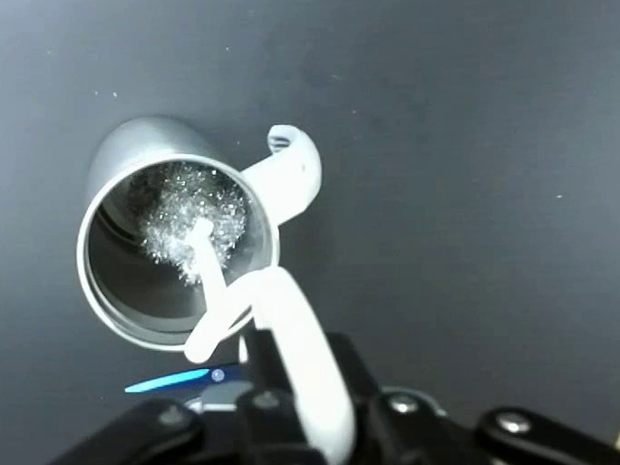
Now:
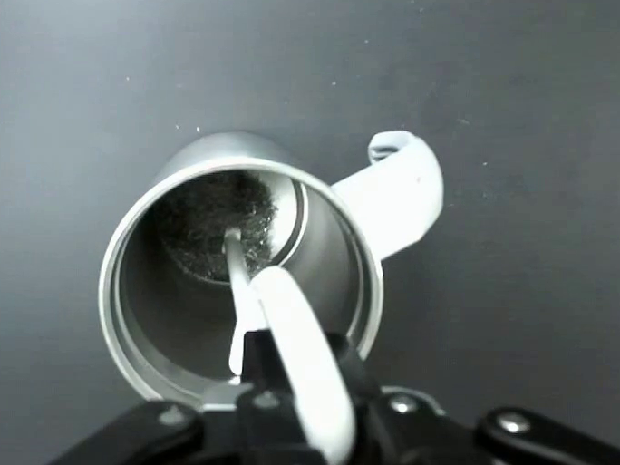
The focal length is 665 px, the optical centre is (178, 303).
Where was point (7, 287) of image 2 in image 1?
out of view
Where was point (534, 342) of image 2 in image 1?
[400, 257]
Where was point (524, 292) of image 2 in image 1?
[390, 217]
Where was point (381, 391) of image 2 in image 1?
on the gripper
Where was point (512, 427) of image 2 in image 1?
on the gripper
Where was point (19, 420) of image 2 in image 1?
out of view
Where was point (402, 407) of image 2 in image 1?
on the gripper
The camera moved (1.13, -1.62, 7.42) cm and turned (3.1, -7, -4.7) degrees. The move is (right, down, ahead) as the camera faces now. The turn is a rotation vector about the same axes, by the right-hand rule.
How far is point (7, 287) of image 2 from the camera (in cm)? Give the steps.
Same point in image 1: out of view, so can't triangulate
Estimated depth: about 44.5 cm
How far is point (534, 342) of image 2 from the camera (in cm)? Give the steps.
Same point in image 1: (400, 257)
Lens distortion: small
With the camera's turn undone = (400, 257) rotated by (-3.1, 7, 4.7) degrees = (496, 314)
Shift in x = 496 - 534 = -38 px
Pixels from centre = 496 - 178 = 318 px
Depth = (focal length * move right - pixels from centre * move ahead) / shift = (665 * 1.13 - 318 * 7.42) / (-38) = (751.45 - 2359.56) / (-38) = -1608.11 / (-38) = 42.3 cm
